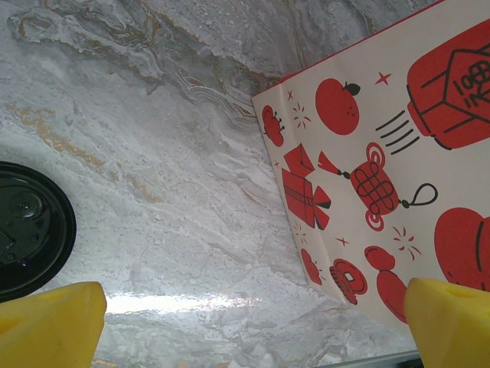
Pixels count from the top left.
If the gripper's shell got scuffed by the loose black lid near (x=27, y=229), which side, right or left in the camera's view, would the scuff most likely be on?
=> left
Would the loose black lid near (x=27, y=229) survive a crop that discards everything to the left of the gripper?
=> no
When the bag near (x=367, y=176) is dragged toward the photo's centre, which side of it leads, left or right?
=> left
